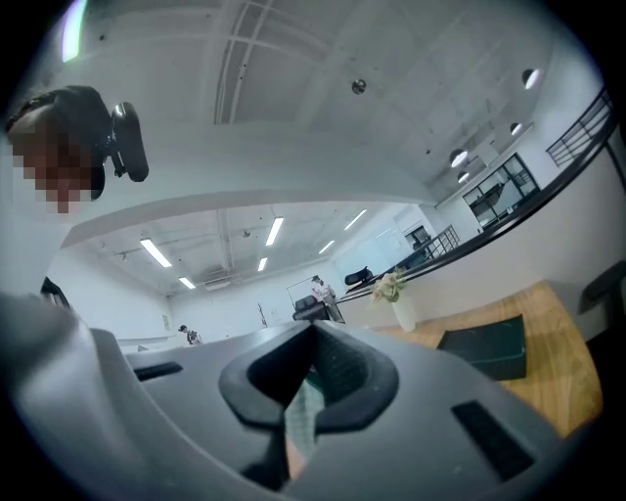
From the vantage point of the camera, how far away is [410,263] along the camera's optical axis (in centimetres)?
201.7

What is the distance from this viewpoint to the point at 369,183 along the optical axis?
2319mm

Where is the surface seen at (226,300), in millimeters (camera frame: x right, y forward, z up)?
(-3111, 4689, -1969)

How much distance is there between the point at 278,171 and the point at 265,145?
1.718ft

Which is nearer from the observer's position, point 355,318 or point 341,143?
point 355,318

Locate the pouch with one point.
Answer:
[304,416]

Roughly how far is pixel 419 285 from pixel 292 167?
169.2 cm

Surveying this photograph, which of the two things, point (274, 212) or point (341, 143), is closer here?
point (341, 143)

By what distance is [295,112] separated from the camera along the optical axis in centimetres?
186.9

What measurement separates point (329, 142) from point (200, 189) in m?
2.44

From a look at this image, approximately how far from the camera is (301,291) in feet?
15.84

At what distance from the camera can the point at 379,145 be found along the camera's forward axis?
3.01 m

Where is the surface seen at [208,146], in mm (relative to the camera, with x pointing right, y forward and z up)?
(-1142, 1230, 1105)

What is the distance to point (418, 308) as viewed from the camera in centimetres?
62.4

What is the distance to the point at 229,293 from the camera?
15.892 feet

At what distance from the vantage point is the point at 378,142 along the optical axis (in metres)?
2.92

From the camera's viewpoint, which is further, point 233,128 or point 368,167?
point 368,167

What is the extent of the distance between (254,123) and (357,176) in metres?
1.80
